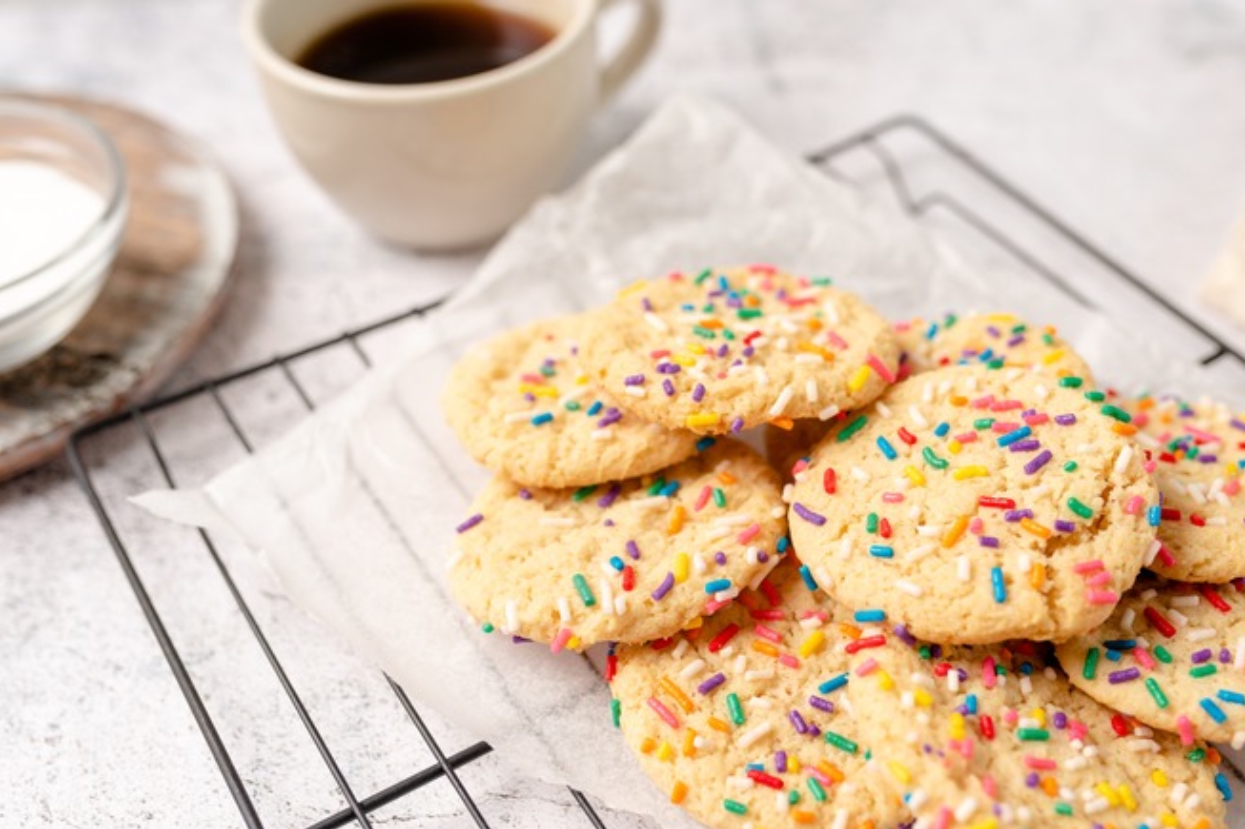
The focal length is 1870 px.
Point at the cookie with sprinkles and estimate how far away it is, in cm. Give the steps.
Pixel: (977, 507)
Edge pixels: (794, 507), (1148, 507)
Apparent span = 1148 - 794 = 354 px
Actual span ~ 7.3 cm
Distance = focal length * actual span / apparent span = 1870 * 7.3 / 354 = 38.6 cm
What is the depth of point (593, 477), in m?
0.41
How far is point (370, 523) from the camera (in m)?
0.45
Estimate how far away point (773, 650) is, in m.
0.39
